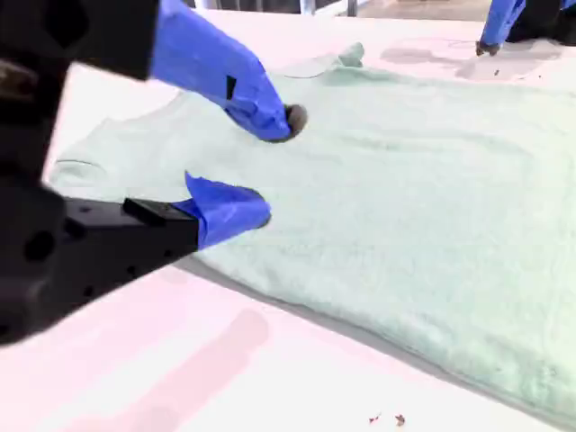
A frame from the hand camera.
> Estimate the camera's range to the shirt at pixel (432,216).
around 11.6 in
> What distance separates the sleeve at pixel (76,166) from the camera?
around 15.8 in
> Give the 3D distance separating the shirt at pixel (432,216) and the spot at pixel (509,322).
around 4.0 in
> what depth is the spot at pixel (131,137) at
around 17.7 in
